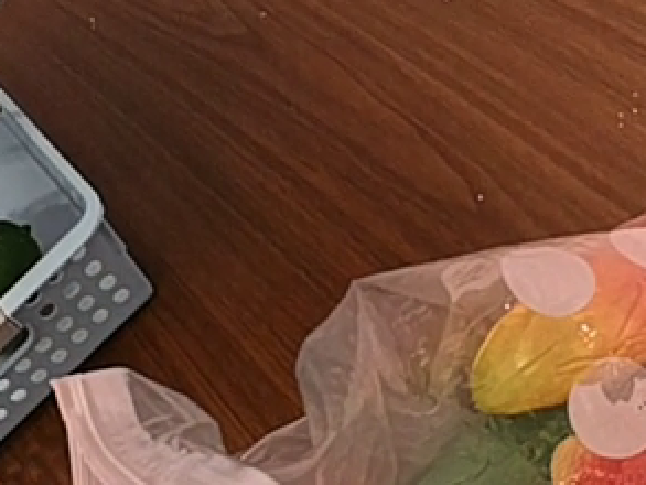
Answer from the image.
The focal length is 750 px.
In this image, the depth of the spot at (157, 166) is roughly 433 mm.
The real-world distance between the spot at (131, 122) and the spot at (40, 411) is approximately 191 mm.
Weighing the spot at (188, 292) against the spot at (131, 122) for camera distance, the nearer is the spot at (188, 292).
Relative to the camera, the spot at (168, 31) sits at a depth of 498 mm.
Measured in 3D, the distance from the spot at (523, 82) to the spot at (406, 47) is 76 mm.
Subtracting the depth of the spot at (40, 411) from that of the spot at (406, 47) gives 69 mm.
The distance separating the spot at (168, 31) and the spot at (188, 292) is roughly 211 mm.
